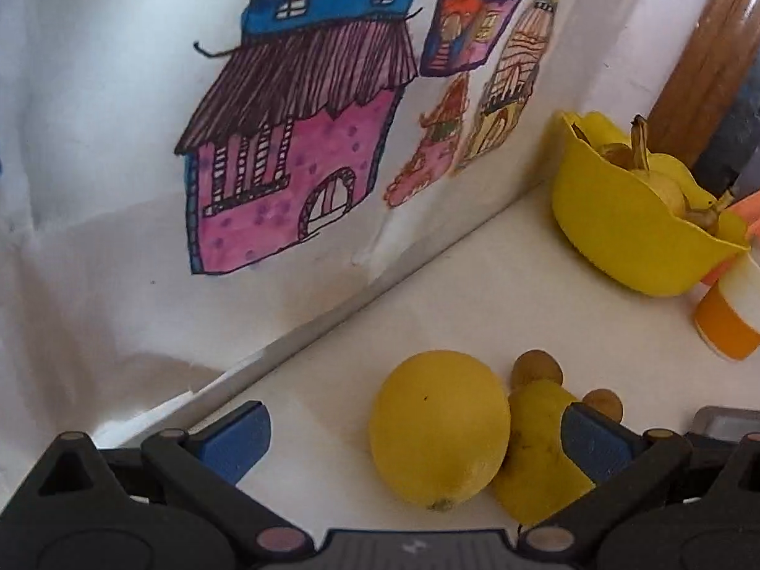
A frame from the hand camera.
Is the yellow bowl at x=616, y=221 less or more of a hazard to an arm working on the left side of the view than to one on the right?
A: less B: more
A
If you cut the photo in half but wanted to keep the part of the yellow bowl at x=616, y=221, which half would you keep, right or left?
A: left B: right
B
